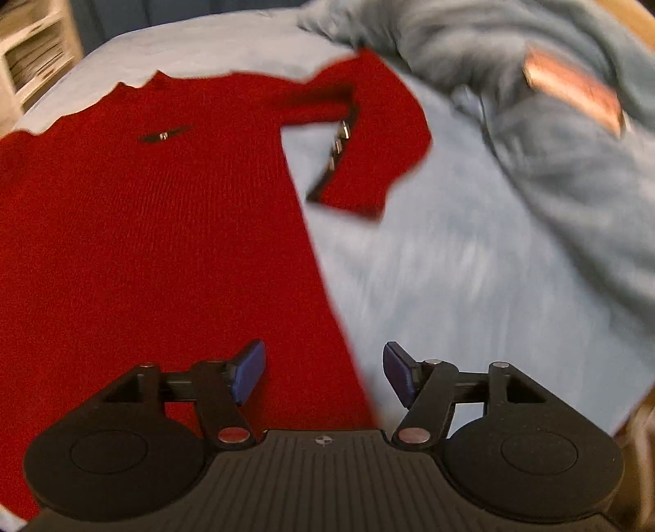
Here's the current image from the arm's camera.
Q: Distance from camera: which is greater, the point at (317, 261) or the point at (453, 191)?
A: The point at (453, 191).
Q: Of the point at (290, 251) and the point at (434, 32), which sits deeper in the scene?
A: The point at (434, 32).
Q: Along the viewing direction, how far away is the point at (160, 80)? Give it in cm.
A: 40.2 centimetres.
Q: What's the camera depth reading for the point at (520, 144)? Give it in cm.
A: 31.1 centimetres.
